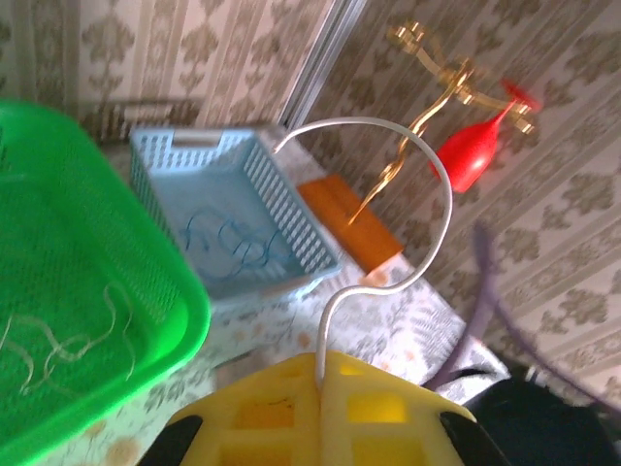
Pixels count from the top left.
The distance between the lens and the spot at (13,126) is 44.3cm.
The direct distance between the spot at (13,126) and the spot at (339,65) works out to 58.1cm.
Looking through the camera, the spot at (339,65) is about 78.9cm away.
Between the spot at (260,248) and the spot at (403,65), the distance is 43.4cm.
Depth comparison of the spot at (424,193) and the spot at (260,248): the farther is the spot at (424,193).
